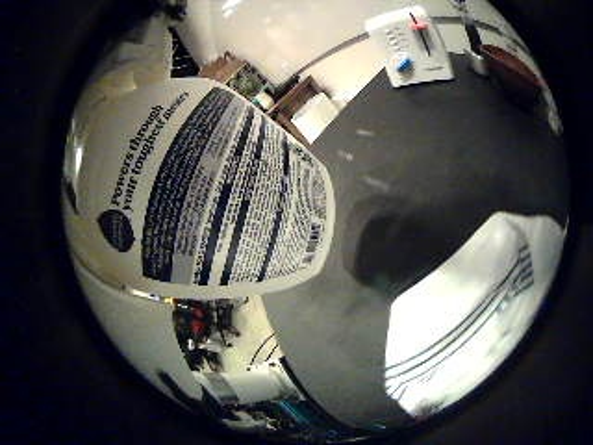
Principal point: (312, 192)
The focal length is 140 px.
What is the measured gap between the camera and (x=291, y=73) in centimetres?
106.0

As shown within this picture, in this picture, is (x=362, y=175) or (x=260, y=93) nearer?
(x=362, y=175)

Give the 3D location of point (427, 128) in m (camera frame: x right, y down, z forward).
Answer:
(0.185, -0.098, 0.178)

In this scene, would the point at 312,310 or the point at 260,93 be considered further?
the point at 260,93

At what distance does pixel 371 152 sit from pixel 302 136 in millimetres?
847

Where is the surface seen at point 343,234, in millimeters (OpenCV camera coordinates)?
(40, 65, 187)

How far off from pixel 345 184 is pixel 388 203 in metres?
0.081

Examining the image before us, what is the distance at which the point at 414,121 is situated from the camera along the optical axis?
0.202 m

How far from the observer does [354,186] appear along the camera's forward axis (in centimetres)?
21.8

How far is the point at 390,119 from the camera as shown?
0.792ft

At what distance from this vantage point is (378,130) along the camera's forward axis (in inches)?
9.69

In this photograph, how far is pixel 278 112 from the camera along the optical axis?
2.884 feet

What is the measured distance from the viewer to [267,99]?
1.017 metres

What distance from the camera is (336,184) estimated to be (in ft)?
0.804

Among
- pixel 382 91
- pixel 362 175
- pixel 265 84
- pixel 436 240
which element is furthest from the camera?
pixel 265 84

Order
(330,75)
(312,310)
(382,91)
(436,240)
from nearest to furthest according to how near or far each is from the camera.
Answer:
(436,240)
(312,310)
(382,91)
(330,75)

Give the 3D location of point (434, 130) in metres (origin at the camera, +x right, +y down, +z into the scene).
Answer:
(0.191, -0.092, 0.167)

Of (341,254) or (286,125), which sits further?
(286,125)

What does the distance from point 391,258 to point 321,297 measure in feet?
0.340

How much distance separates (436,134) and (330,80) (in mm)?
1010

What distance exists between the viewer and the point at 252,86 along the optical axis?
912 mm

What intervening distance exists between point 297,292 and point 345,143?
0.290 metres

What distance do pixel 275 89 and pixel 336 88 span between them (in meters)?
0.573
